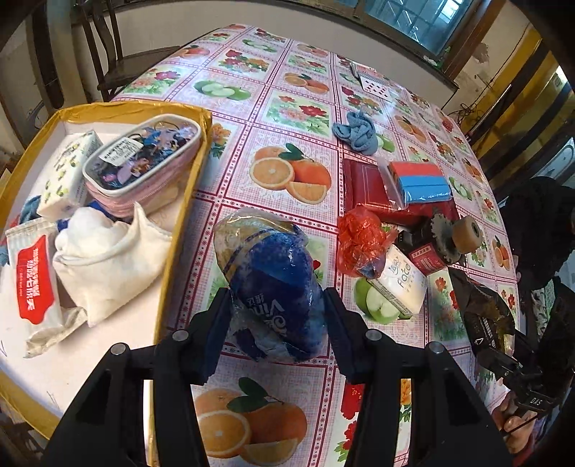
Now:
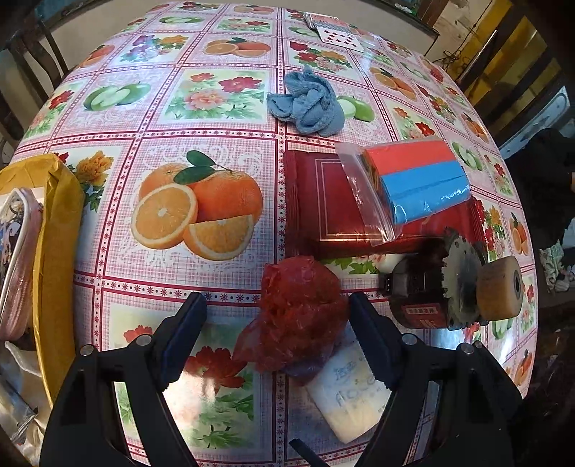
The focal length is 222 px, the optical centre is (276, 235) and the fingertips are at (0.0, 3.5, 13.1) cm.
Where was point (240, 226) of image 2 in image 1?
[319, 189]
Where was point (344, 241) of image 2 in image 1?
[377, 207]
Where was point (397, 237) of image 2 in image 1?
[405, 210]
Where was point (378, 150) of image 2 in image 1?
[398, 163]
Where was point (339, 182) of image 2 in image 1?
[375, 178]
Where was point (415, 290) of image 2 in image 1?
[416, 240]
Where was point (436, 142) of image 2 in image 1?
[432, 165]
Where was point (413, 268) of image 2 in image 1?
[415, 229]
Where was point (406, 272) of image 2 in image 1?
[410, 233]
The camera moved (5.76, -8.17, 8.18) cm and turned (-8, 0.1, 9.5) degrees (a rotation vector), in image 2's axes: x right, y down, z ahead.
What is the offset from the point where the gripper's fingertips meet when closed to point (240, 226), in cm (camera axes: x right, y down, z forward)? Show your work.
In image 1: (319, 189)
Lens distortion: small
Without the rotation = (319, 189) rotated by (8, -0.1, -9.5) degrees = (309, 149)
Shift in y = 149 - 226 = -77 px
Pixels from centre = 149 - 235 = -86 px
Depth = (focal length * move down - pixels from centre * move ahead) / shift = (222 * (-8.17) - (-86) * 8.18) / (-77) = (-1813.74 - (-703.48)) / (-77) = -1110.26 / (-77) = 14.4 cm
Right of the camera = (x - centre x) * depth / focal length = (240 - 276) * 14.4 / 222 = -2.3 cm
Down from the camera = (y - centre y) * depth / focal length = (226 - 235) * 14.4 / 222 = -0.6 cm
Offset = (right, down, depth) - fingertips = (-2.3, -0.6, 14.4) - (0.0, 3.5, 13.1) = (-2.3, -4.1, 1.3) cm
Between the fingers? no
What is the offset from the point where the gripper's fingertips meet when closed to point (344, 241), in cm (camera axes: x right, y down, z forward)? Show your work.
In image 1: (377, 207)
Lens distortion: too large to triangulate
Depth by eye ≈ 12.8 cm
Right of the camera = (x - centre x) * depth / focal length = (344 - 276) * 12.8 / 222 = 3.9 cm
Down from the camera = (y - centre y) * depth / focal length = (241 - 235) * 12.8 / 222 = 0.3 cm
Offset = (right, down, depth) - fingertips = (3.9, 0.3, 12.8) - (0.0, 3.5, 13.1) = (3.9, -3.2, -0.3) cm
Between the fingers? no
